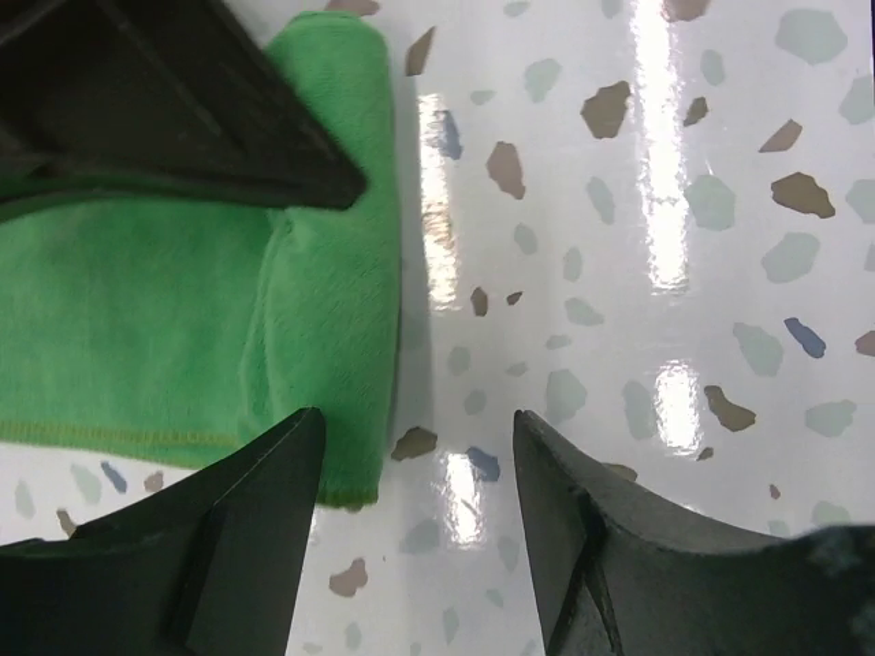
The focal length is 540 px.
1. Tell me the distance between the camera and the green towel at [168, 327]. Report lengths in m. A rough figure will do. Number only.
0.21
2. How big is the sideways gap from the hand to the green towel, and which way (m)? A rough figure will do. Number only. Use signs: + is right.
-0.10
